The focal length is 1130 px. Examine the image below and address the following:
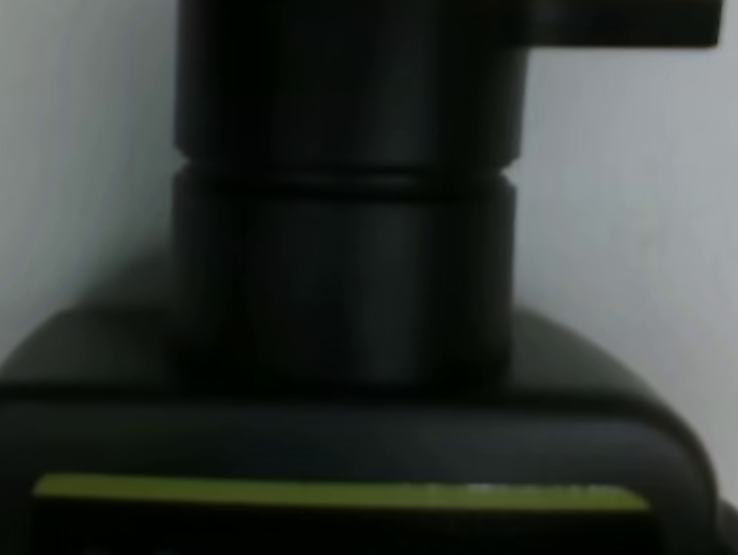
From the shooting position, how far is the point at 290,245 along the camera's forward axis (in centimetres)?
9.2

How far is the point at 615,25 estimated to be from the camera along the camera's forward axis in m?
0.10

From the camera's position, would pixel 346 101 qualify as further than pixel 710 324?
No

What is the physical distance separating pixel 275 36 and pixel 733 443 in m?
0.08

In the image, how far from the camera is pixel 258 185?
3.62 inches

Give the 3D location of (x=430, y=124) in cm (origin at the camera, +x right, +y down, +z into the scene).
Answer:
(0.5, -1.2, 9.1)

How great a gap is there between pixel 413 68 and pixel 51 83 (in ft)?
0.16

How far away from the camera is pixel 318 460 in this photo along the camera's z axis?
90mm

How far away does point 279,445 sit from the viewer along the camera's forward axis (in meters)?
0.09

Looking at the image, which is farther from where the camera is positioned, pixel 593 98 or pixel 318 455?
pixel 593 98

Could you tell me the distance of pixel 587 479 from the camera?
0.09 meters

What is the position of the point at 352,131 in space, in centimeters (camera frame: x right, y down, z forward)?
(-0.1, -1.2, 9.0)

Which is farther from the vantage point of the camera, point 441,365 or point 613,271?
point 613,271

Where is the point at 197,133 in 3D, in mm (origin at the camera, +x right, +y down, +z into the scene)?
(-15, -12, 95)

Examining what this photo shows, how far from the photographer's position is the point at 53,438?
0.292 feet

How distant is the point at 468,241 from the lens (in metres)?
0.10

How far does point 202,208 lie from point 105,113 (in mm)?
32

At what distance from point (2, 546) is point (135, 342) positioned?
2.2 centimetres

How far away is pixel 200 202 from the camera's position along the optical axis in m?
0.10

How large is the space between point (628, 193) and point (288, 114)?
0.05m
